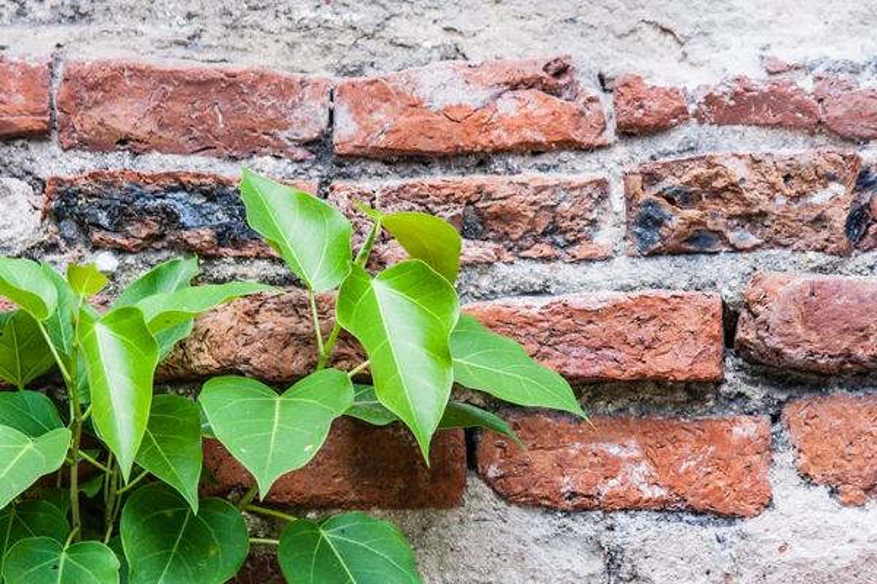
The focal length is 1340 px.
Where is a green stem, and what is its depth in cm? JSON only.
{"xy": [316, 320], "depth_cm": 95.1}
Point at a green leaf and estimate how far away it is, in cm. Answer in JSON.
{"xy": [405, 339], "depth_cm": 85.4}
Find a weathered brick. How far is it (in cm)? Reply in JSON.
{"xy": [632, 463], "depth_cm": 101.6}
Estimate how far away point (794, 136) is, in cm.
105.3
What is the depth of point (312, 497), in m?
1.013
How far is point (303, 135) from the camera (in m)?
1.062
